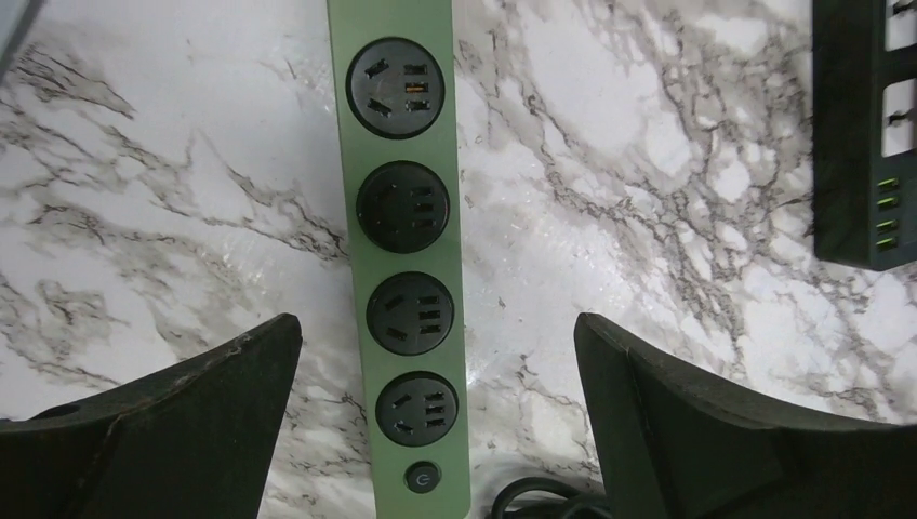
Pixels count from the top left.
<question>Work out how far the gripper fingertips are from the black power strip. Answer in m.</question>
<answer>0.242</answer>
